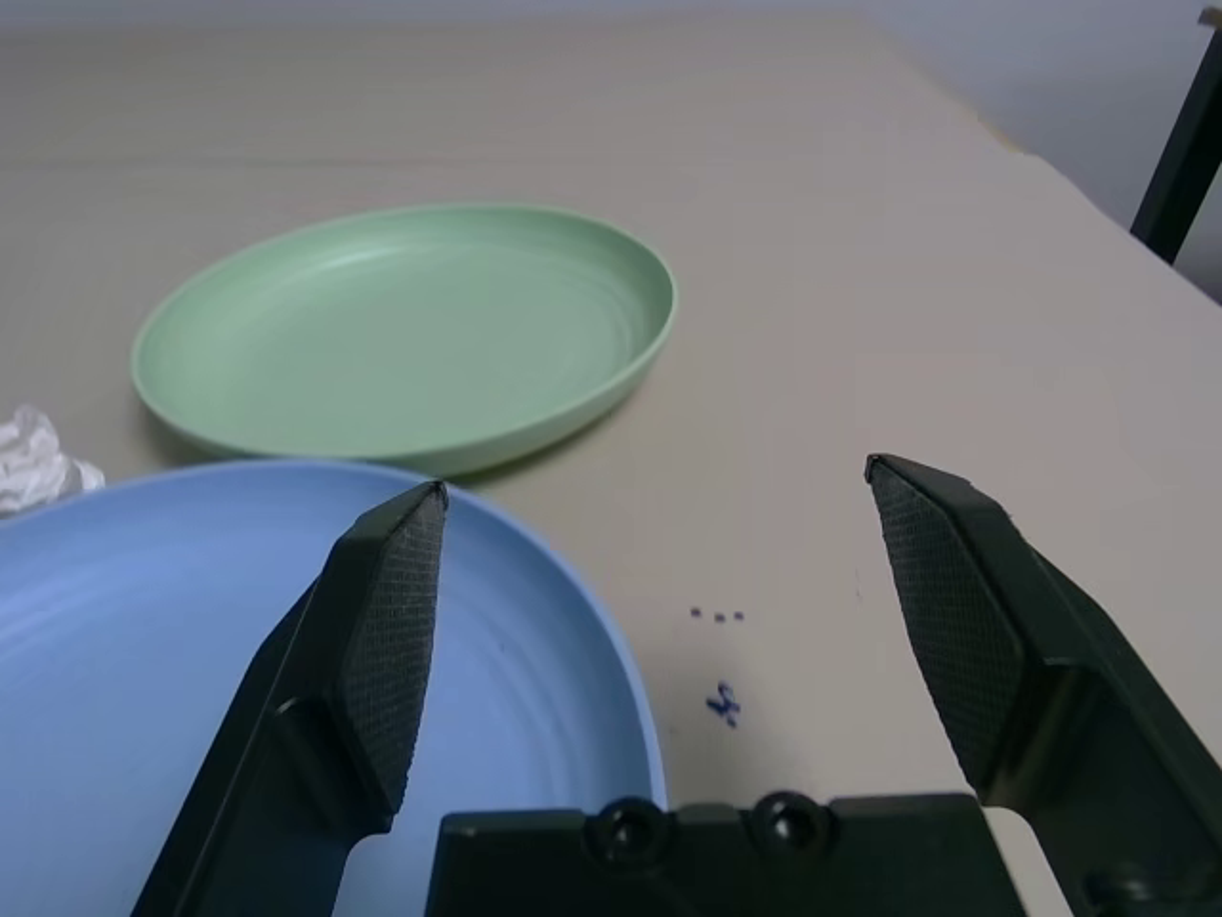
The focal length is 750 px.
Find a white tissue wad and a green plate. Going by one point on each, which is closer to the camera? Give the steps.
White tissue wad: at (41, 476), depth ≈ 21.5 cm
Green plate: at (430, 339), depth ≈ 29.3 cm
Compare the depths: 21.5 < 29.3
Answer: white tissue wad
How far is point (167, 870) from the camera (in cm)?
6.4
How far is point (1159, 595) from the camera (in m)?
0.19
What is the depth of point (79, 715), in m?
0.17
